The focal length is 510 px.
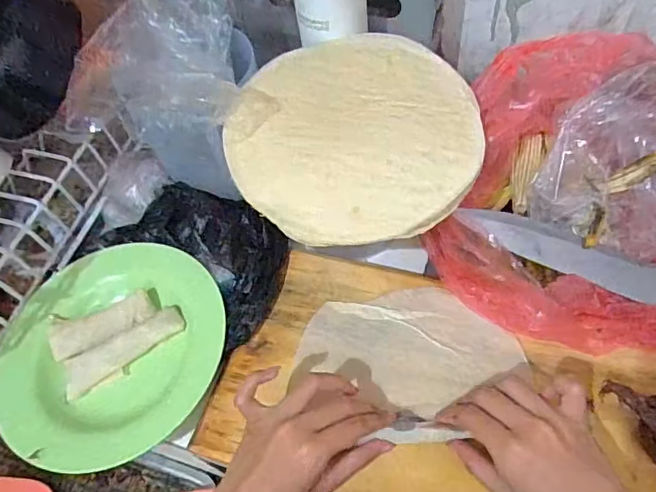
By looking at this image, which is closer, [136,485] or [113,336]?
[113,336]

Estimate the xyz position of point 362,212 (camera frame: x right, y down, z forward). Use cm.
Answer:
(2.5, -2.4, 36.4)

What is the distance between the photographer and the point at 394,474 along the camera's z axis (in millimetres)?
382

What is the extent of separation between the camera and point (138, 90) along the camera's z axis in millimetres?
482

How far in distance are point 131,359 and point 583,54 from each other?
0.45 metres

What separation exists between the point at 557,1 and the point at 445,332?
347 mm

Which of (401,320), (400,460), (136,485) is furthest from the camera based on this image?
(136,485)

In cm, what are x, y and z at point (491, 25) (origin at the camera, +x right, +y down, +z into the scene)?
(17.4, -23.5, 53.7)

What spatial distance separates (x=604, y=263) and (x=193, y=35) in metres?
0.41

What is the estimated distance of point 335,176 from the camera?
375 mm

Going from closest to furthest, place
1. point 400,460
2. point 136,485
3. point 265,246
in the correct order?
point 400,460
point 265,246
point 136,485

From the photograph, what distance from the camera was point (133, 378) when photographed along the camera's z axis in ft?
1.47

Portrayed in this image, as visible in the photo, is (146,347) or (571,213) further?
(146,347)

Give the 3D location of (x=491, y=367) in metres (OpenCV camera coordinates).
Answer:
(0.131, 0.097, 0.402)

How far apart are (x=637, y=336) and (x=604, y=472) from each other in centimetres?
13.6

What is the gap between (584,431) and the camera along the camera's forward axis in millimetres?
317

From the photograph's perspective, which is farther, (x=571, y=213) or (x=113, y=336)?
(x=113, y=336)

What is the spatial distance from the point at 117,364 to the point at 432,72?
0.37m

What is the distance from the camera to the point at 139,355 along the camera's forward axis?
1.500 ft

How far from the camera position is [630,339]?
0.40 m

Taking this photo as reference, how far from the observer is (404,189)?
36.6 centimetres

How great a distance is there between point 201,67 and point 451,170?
0.861 ft

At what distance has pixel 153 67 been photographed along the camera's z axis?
0.48 m
